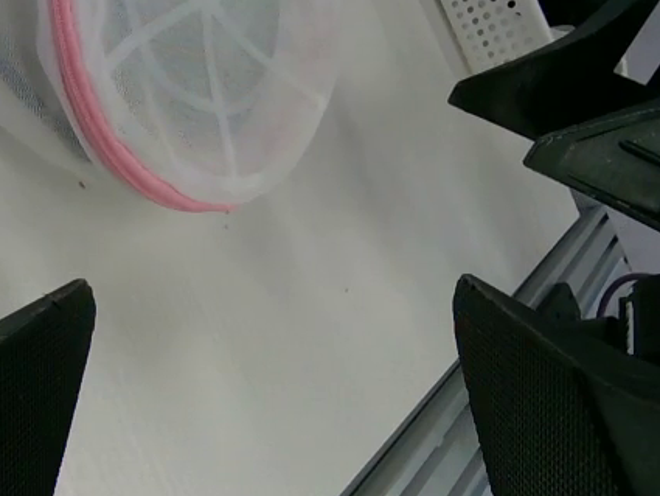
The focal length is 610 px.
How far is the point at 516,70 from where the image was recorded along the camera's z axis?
0.323 m

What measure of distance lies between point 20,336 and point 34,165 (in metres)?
0.173

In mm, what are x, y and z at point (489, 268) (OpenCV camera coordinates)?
(135, 16, 532)

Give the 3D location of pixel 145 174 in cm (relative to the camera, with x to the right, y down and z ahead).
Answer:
(-6.1, -2.4, 19.6)

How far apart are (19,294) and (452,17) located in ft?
1.545

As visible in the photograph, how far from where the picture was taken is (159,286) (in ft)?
0.945

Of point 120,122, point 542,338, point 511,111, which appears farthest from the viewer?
point 511,111

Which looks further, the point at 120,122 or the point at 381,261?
the point at 381,261

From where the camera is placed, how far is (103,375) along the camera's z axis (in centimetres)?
25.8

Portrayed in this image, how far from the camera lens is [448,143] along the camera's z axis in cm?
52.9

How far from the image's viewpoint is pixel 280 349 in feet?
1.106

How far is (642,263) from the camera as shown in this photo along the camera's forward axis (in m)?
0.782

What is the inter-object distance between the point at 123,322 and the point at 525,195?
466mm

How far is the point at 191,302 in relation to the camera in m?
0.300

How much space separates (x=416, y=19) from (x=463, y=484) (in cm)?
38.0

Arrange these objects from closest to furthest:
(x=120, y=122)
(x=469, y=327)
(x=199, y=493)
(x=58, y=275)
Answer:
(x=469, y=327) < (x=120, y=122) < (x=58, y=275) < (x=199, y=493)

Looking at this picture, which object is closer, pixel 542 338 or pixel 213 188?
pixel 542 338

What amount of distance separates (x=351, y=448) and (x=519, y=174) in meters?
0.369

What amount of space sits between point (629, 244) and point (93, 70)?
752 millimetres

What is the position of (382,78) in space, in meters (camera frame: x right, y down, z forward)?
(0.041, -0.133, 0.476)

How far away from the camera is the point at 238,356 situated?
31.4cm

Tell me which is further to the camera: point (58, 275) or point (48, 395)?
point (58, 275)

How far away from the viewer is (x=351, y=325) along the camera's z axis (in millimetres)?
385
